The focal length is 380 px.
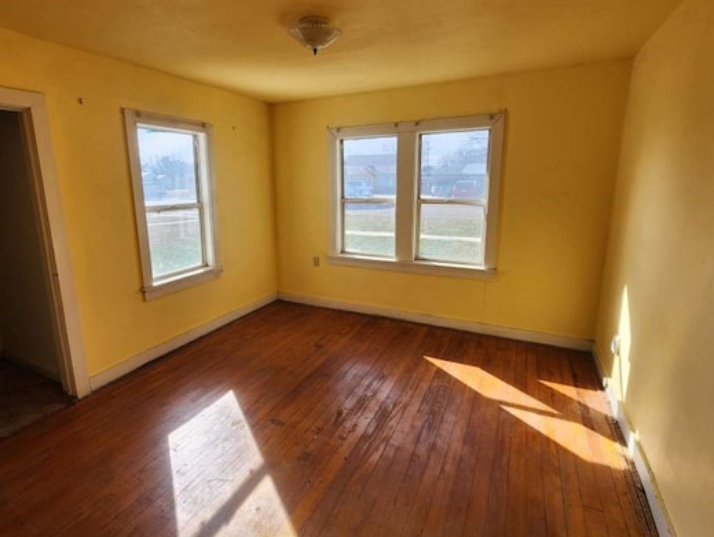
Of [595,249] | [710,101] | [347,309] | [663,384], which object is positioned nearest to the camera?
[710,101]

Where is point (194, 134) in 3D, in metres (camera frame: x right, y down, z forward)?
(-1.55, -1.28, 3.42)

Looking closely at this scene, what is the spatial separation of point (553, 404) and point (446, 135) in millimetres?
2431

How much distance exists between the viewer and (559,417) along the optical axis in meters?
2.64

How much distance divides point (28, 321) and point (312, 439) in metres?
2.58

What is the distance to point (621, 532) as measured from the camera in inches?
72.5

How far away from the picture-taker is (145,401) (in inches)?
105

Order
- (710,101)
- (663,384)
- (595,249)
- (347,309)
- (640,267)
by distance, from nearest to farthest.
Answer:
(710,101) < (663,384) < (640,267) < (595,249) < (347,309)

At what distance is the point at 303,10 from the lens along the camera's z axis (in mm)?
1879

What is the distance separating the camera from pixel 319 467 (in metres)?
2.13

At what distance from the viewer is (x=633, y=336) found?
2.41 meters

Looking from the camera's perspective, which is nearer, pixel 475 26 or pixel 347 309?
pixel 475 26

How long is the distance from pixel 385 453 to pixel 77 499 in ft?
5.28

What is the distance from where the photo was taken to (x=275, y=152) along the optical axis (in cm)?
441

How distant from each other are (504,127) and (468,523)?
9.74ft

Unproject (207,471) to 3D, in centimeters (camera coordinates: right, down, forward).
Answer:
(-82, 110, 207)

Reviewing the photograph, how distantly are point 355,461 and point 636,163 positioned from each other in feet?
8.65

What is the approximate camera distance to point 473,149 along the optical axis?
141 inches

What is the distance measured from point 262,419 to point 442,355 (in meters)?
1.68

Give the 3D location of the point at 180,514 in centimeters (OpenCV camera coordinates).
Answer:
(-84, 116, 181)

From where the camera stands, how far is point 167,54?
8.13 ft

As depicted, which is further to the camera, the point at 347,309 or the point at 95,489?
the point at 347,309
